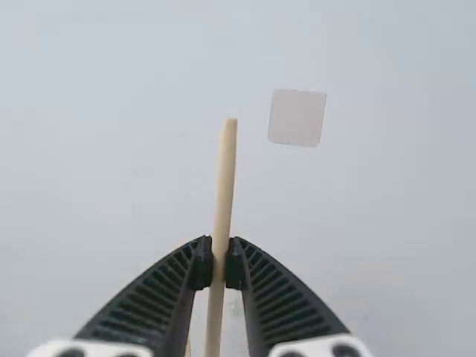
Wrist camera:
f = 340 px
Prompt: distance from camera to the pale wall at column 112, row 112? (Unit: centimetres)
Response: Roughly 36.7 centimeters from the viewpoint.

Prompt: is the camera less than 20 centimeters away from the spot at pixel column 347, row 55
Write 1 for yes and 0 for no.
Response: 0

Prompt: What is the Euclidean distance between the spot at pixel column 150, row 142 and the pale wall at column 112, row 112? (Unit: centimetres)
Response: They're about 5.2 centimeters apart.

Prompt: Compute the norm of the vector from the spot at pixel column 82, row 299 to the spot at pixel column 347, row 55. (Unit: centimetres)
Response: 41.8 centimeters or so.

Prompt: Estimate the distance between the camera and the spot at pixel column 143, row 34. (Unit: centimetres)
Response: That's 34.3 centimeters.

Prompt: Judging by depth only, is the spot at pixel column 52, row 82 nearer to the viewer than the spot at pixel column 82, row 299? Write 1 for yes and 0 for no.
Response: 1

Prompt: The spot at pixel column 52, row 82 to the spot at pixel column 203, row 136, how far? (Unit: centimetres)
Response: It comes to 17.5 centimeters.

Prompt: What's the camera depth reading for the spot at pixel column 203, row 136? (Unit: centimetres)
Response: Depth: 36.1 centimeters.

